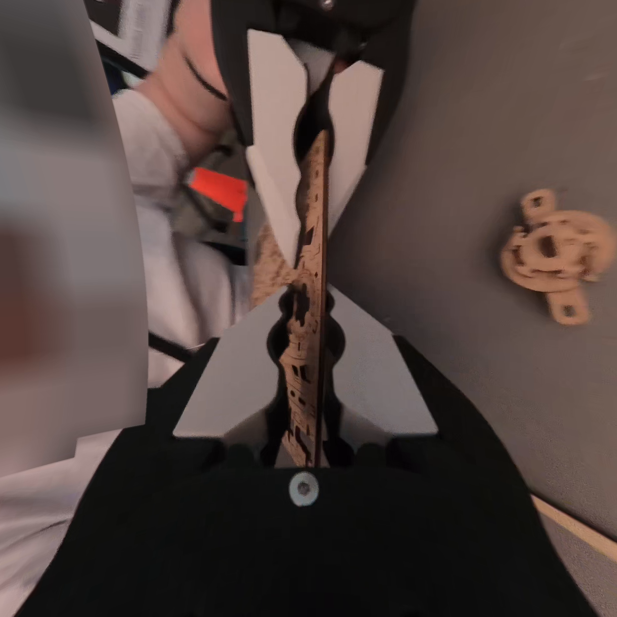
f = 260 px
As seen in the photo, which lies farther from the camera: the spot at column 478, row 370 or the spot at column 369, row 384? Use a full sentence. Of the spot at column 478, row 370 and the spot at column 369, row 384, the more distant from the viewpoint is the spot at column 478, row 370.
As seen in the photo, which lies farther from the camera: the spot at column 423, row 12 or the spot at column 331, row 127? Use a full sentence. Of the spot at column 423, row 12 and the spot at column 331, row 127, the more distant from the viewpoint is the spot at column 423, row 12.
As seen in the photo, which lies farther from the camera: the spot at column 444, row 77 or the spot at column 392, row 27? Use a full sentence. Of the spot at column 444, row 77 and the spot at column 392, row 27, the more distant from the viewpoint is the spot at column 444, row 77.
